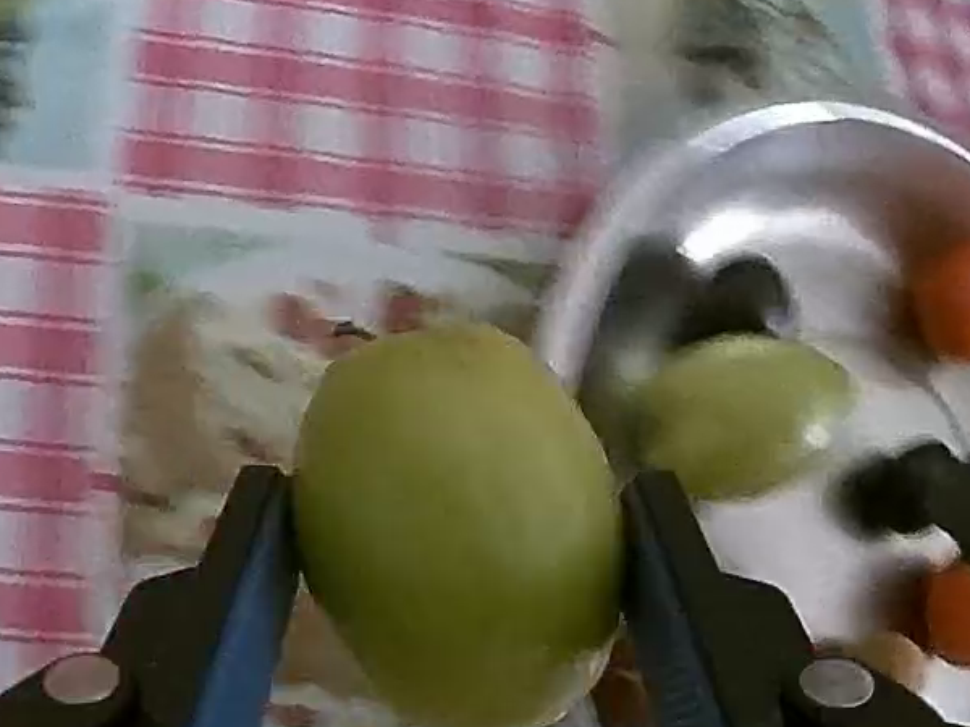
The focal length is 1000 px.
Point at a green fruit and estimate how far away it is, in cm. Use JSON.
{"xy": [450, 482], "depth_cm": 9.8}
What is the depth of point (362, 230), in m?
0.223
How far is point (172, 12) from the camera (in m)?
0.225
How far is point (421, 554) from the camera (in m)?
0.096
